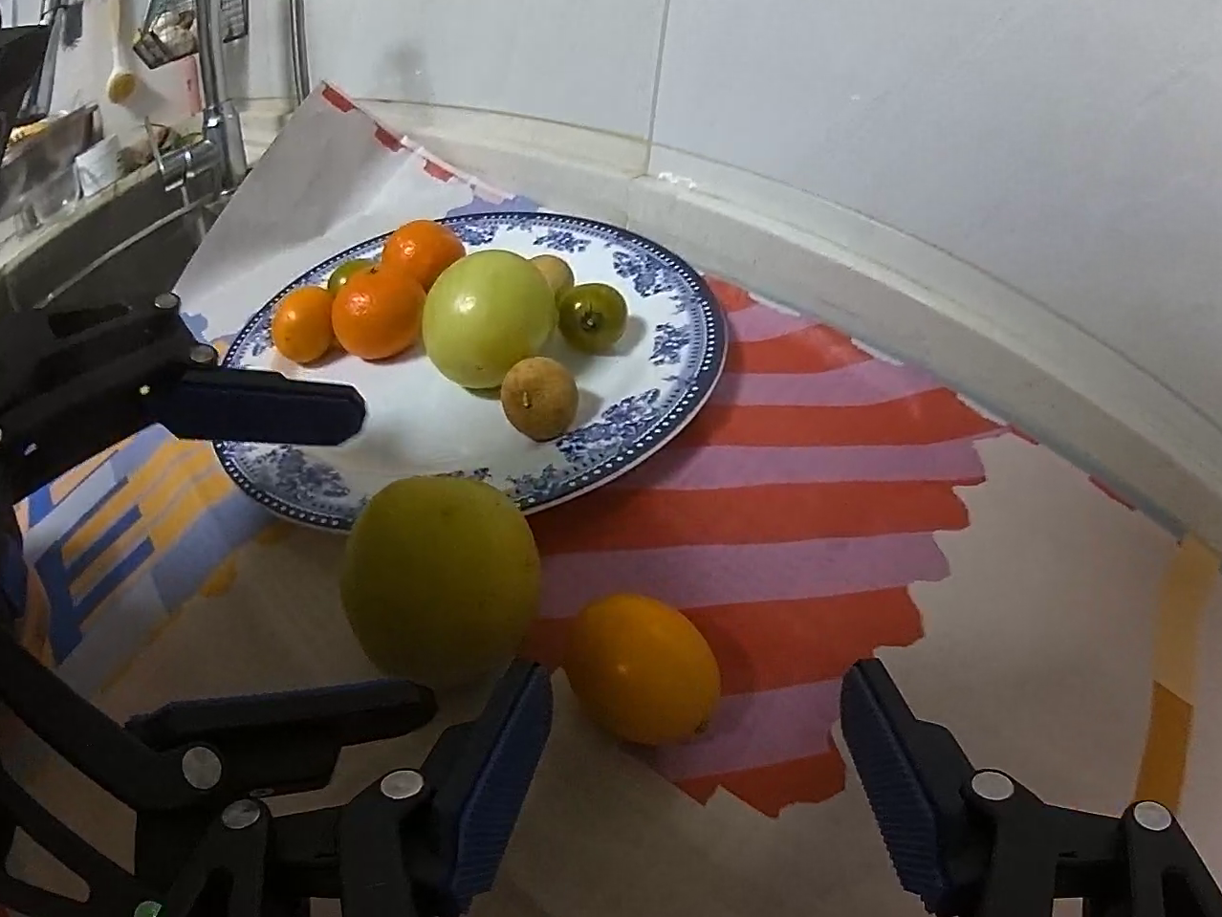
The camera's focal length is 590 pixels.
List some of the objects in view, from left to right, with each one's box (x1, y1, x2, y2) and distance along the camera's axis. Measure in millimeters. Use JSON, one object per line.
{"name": "blue and white plate", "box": [215, 212, 727, 531], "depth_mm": 201}
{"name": "orange tangerine", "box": [271, 287, 333, 363], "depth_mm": 190}
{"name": "orange tangerine", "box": [331, 268, 425, 360], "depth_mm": 192}
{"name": "orange tangerine", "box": [381, 219, 466, 292], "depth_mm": 217}
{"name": "green apple", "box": [423, 250, 556, 389], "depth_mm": 176}
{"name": "small green fruit", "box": [557, 283, 628, 354], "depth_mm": 211}

